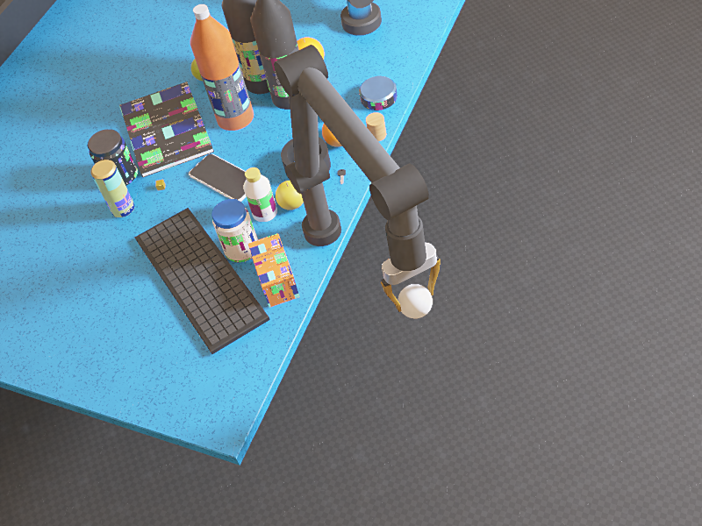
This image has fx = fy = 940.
How much extra distance from the camera does the jar at column 233, row 229 have compared with the ball at column 415, row 301?
=> 1.0 feet
Looking at this photo, what's the depth of the bottle at column 220, row 71?
=> 6.6 feet
Is the spot at pixel column 408, row 487 nearer to the camera than the spot at pixel column 431, row 87, or the other way round?
=> the spot at pixel column 408, row 487
Is the spot at pixel column 158, row 131 less than 3 feet away from where the picture was taken?
=> no
